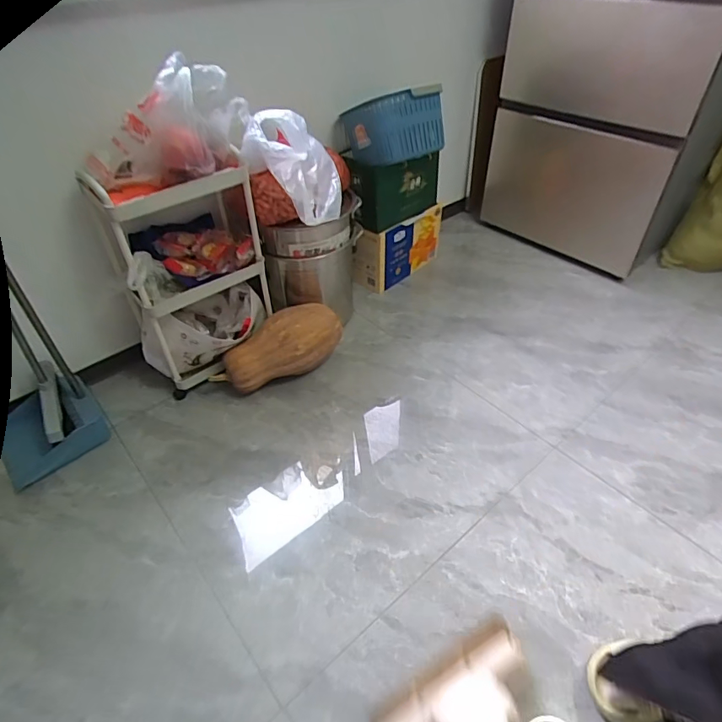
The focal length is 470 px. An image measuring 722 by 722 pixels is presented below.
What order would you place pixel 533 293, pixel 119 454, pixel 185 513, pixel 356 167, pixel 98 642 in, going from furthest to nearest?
pixel 533 293 > pixel 356 167 > pixel 119 454 > pixel 185 513 > pixel 98 642

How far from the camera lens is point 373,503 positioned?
3.375ft

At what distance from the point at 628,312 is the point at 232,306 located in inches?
48.06

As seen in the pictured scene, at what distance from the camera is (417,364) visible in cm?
134.9

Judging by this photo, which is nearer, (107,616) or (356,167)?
(107,616)

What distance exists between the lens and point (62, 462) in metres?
1.10

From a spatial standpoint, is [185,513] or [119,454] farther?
[119,454]

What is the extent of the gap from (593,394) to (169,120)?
117.2 cm

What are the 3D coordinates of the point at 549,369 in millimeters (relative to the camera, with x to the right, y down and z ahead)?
(528, 25, 1320)

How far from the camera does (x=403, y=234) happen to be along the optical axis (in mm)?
1508

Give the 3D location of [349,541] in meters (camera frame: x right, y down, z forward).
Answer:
(-0.024, 0.374, 0.979)

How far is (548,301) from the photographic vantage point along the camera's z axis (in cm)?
153.8

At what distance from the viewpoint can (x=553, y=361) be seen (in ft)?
4.42

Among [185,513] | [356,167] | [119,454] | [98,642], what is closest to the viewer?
[98,642]

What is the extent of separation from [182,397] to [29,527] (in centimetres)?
42.8

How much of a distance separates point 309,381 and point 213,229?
18.32 inches

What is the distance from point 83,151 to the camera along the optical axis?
3.049 feet

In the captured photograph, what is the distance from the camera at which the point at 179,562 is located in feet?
3.13

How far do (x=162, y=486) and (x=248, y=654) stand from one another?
0.43m

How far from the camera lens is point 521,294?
5.168 ft

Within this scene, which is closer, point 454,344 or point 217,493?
point 217,493

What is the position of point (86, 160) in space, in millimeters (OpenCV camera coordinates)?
(-536, -391, 920)

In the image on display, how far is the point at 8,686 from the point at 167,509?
1.223 feet
